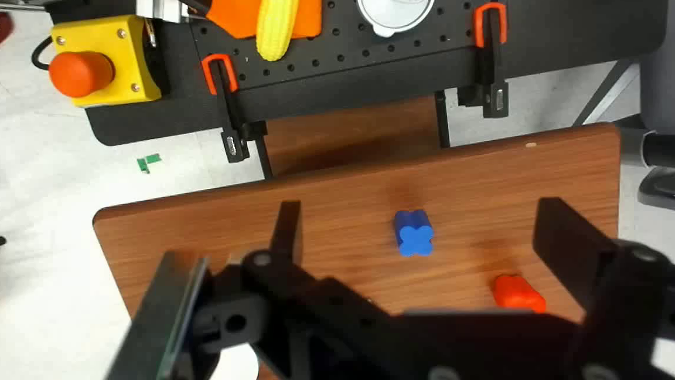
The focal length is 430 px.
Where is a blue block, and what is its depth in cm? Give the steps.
Position in the image: (415, 232)
Edges: (412, 211), (415, 253)
Apparent size = sqrt((415 - 412)^2 + (253 - 211)^2) = 42 px
Physical size ≈ 4.6 cm
Depth = focal length * physical size / apparent size = 430 * 4.6 / 42 = 47.1 cm
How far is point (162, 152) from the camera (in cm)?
122.6
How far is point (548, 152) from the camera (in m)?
0.457
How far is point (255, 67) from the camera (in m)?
0.455
